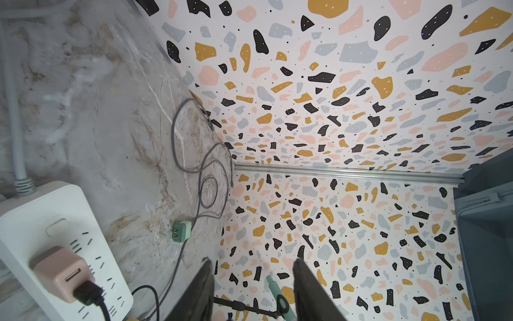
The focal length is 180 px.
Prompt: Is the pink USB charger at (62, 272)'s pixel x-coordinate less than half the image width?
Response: Yes

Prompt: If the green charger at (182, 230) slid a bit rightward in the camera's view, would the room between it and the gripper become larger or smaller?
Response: Smaller

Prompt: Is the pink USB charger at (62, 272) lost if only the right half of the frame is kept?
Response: Yes

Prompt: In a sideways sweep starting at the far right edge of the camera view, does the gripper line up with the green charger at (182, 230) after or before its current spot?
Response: After

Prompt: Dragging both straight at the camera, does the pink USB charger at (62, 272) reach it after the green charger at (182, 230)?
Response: No

